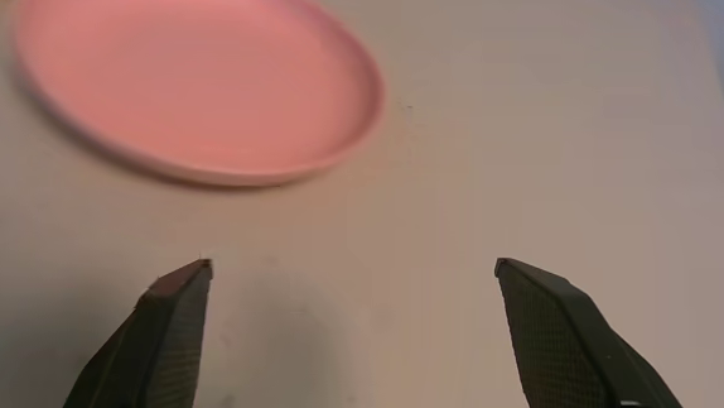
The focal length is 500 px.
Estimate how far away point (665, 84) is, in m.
0.49
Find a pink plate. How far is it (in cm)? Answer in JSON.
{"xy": [196, 65], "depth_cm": 28.8}
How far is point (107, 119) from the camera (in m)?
0.24
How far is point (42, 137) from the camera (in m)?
0.23
